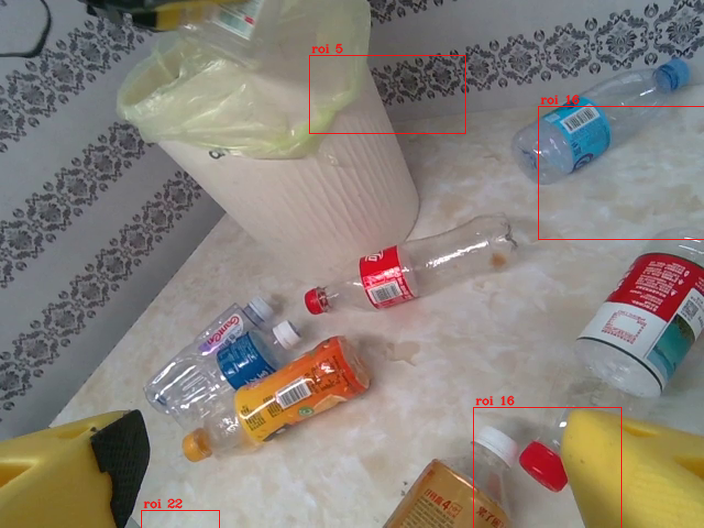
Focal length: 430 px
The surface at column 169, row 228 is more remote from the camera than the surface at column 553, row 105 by 10 in.
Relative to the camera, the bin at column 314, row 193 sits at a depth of 18 in.
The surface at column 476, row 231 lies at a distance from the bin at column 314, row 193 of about 7 in.
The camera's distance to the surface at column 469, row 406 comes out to 15 in.
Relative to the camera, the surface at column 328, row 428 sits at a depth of 17 in.
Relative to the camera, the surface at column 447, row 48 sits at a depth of 25 in.
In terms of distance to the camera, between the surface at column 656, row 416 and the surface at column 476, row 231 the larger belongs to the surface at column 476, row 231.
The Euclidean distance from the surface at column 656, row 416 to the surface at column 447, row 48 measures 21 in.
